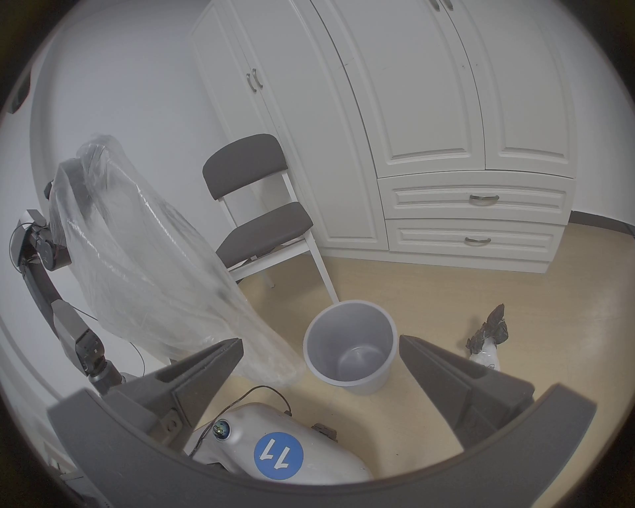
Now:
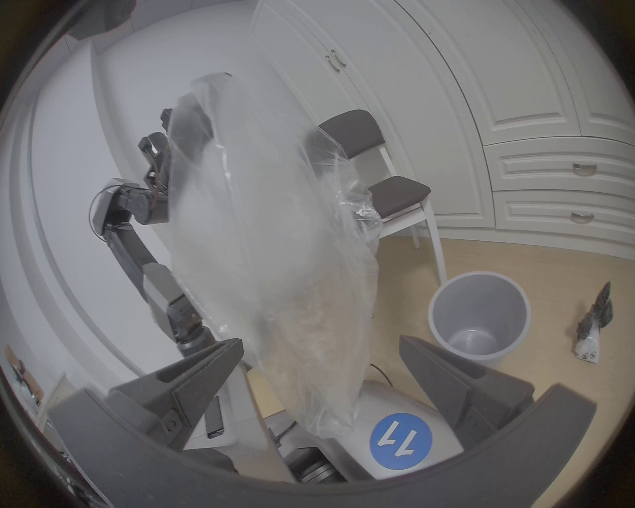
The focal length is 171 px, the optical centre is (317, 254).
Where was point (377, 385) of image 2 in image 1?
[260, 406]
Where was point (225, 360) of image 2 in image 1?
on the gripper
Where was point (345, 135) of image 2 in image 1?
[248, 160]
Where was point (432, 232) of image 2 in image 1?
[317, 261]
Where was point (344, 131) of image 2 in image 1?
[247, 155]
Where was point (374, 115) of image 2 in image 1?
[280, 140]
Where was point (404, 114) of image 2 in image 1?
[308, 143]
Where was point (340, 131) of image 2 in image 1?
[244, 155]
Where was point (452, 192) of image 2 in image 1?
[347, 218]
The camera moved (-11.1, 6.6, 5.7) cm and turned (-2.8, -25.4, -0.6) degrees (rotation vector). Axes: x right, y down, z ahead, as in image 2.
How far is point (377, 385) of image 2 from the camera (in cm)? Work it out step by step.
Match in image 1: (260, 406)
Lens distortion: too large to triangulate
Depth ≈ 28.4 cm
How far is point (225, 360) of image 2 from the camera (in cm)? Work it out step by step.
Match in image 1: it moves with the camera, so can't triangulate
Depth ≈ 7.0 cm
